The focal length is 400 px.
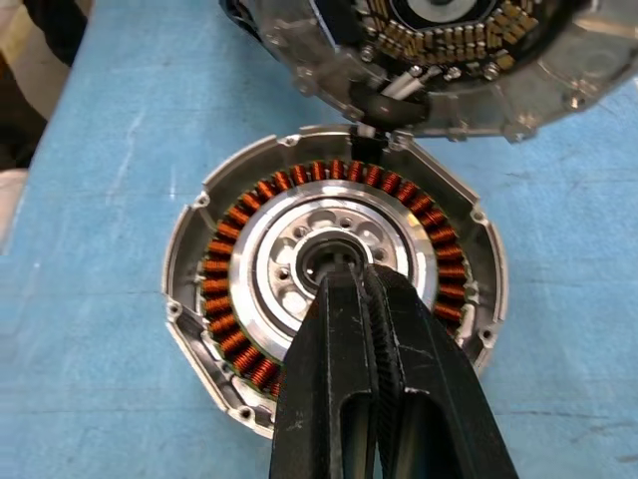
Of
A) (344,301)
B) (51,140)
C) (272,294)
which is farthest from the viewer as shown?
(51,140)

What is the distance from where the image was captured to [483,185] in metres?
0.151

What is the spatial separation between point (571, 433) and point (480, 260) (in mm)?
58

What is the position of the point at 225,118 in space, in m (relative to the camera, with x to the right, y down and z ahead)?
(-0.039, -0.055, 0.174)

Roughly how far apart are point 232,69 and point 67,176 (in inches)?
3.46

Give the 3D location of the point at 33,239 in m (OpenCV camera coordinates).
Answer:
(-0.112, -0.001, 0.155)

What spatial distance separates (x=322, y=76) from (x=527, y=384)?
4.41 inches

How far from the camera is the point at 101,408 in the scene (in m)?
0.128

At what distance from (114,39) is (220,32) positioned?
5.7 cm

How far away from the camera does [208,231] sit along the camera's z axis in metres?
0.125

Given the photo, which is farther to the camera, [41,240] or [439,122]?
[41,240]

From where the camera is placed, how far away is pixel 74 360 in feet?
0.441

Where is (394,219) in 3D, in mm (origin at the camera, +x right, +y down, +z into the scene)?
(23, -7, 115)

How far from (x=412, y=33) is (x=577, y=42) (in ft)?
0.118

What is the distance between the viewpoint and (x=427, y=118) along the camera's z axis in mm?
115

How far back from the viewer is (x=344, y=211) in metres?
0.115

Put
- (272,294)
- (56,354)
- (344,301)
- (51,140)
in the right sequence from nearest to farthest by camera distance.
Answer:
(344,301), (272,294), (56,354), (51,140)

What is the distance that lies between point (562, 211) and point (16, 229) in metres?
0.213

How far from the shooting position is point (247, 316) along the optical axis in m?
0.109

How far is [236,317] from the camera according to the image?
0.362ft

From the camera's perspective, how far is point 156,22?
203 mm

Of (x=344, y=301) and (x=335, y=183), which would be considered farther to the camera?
(x=335, y=183)
